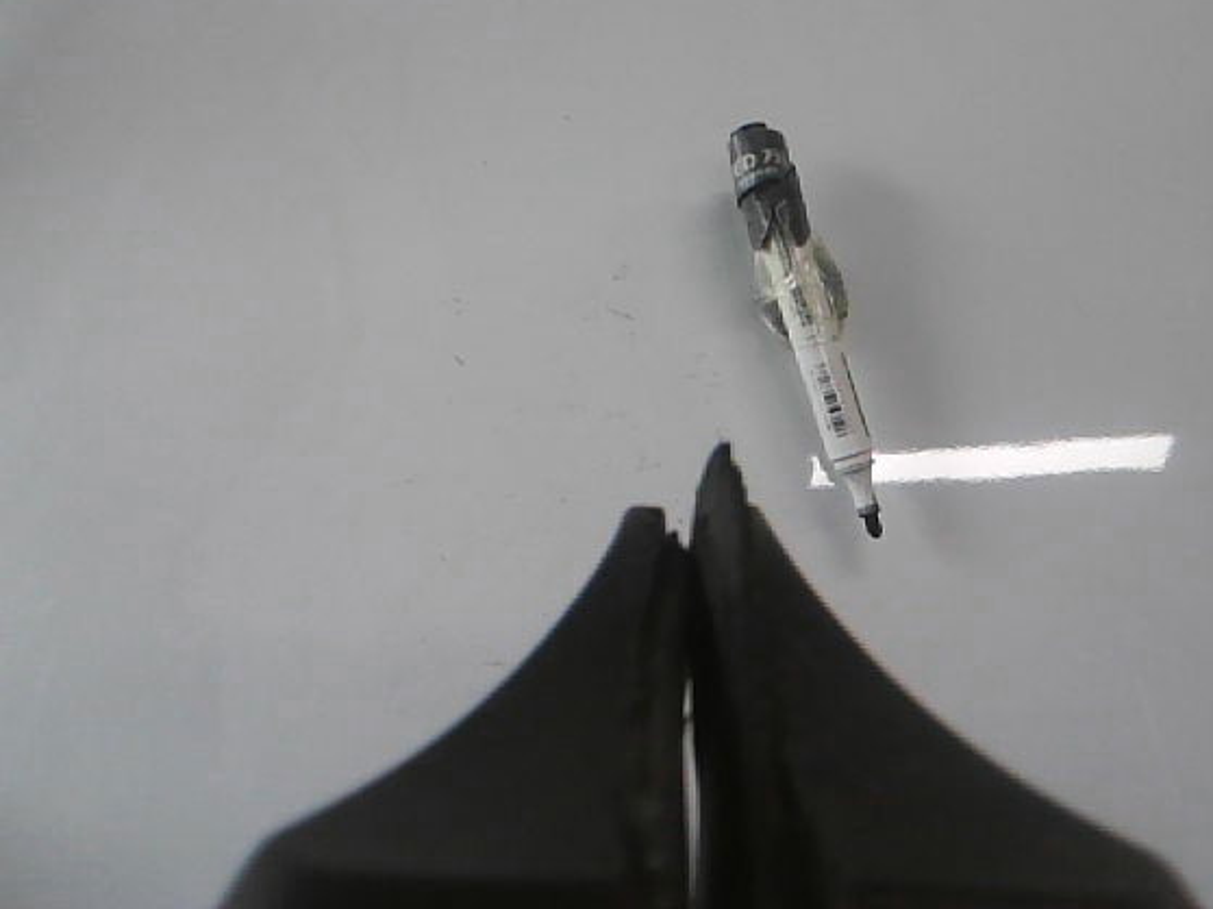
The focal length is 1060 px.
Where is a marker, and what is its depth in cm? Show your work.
Position in the image: (794, 268)
Edges: (763, 125), (846, 485)
Apparent size = √((846 - 763)² + (485 - 125)²) = 369 px
Actual size ≈ 11.8 cm
Depth = focal length · actual size / apparent size = 1060 · 11.8 / 369 = 33.9 cm
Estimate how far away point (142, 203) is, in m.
0.376
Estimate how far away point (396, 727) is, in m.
0.341
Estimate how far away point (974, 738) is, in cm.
33.5
